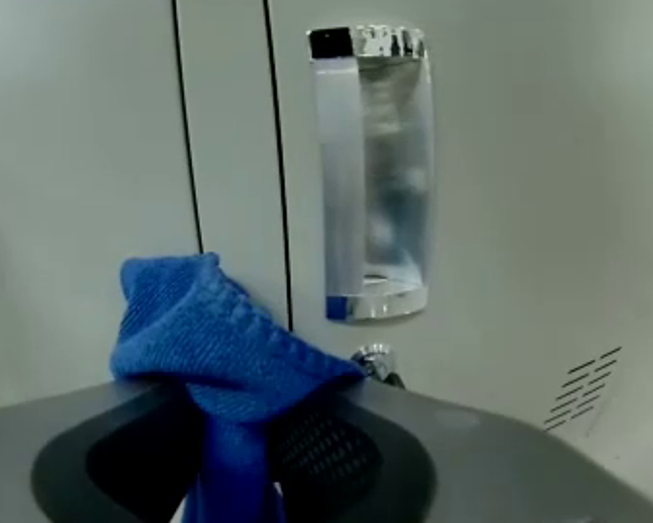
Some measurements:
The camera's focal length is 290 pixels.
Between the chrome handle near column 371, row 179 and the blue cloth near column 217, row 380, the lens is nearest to the blue cloth.
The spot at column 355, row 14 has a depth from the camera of 8.1 cm.
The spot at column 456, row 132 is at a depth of 10.3 cm.
